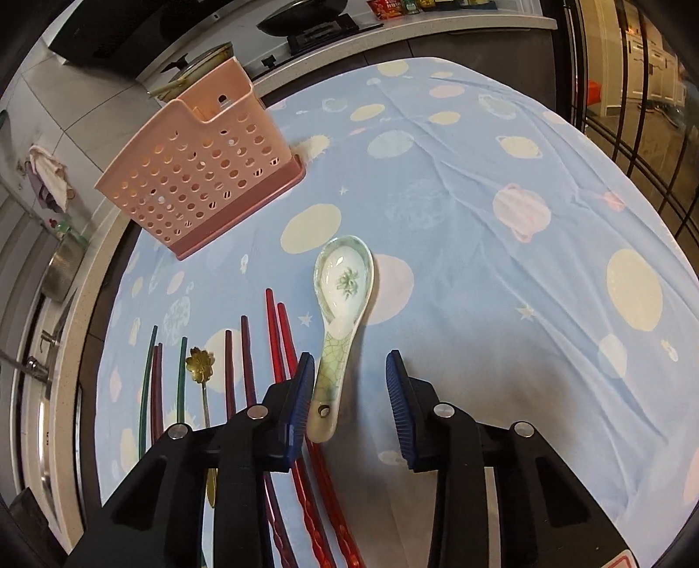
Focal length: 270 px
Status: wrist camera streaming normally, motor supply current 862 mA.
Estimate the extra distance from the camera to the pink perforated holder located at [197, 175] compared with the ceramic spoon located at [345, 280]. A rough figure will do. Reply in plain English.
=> Along the optical axis, the pink perforated holder located at [197, 175] is offset behind the ceramic spoon located at [345, 280] by 0.04 meters.
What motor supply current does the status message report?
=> 862 mA
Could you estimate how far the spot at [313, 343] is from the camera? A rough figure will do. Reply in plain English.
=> The spot at [313, 343] sits 0.16 meters from the camera.
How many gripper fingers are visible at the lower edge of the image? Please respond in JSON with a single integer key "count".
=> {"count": 2}
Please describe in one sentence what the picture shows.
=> A two-fingered gripper is positioned over a table with a light blue planet-patterned cloth, on which lie a ceramic spoon, a gold flower-topped utensil, several chopsticks and a pink perforated holder, with a kitchen in the background.
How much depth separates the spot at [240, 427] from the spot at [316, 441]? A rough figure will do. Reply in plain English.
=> Relative to the spot at [240, 427], the spot at [316, 441] is further back by 0.05 meters.
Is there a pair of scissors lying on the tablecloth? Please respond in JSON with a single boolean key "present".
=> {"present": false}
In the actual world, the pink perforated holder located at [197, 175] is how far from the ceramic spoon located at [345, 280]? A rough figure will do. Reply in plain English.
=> Going straight from the pink perforated holder located at [197, 175] to the ceramic spoon located at [345, 280] covers 0.18 meters.
